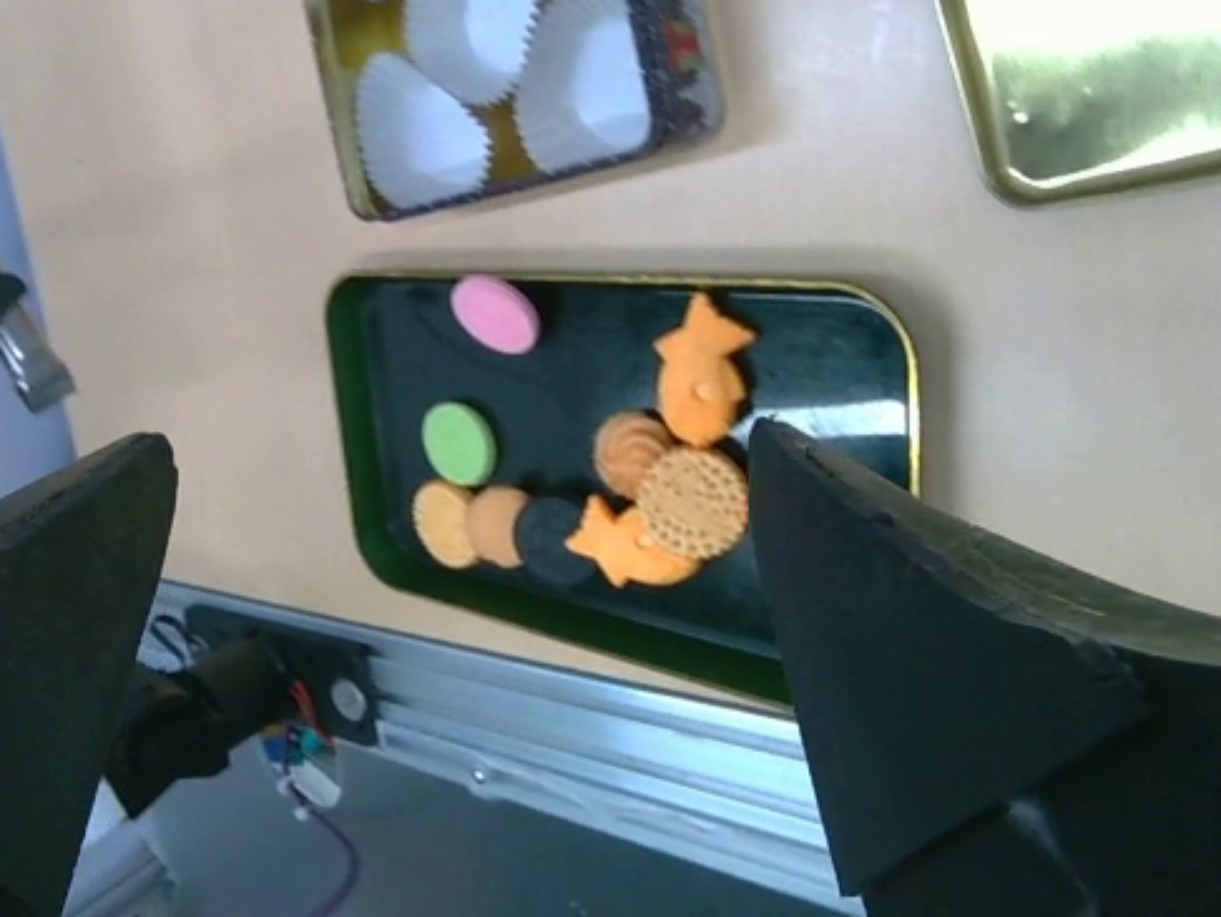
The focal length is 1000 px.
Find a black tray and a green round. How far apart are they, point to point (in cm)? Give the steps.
Black tray: at (830, 365), depth ≈ 38.7 cm
Green round: at (455, 438), depth ≈ 51.5 cm
Gap across the image ≈ 15.7 cm
Depth gap = 51.5 − 38.7 = 12.8 cm
Straight-line distance = √(gap across the image² + depth gap²) = √(15.7² + 12.8²) = 20.3 cm
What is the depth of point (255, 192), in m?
0.60
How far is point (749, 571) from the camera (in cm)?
42.9
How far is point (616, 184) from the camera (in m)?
0.43
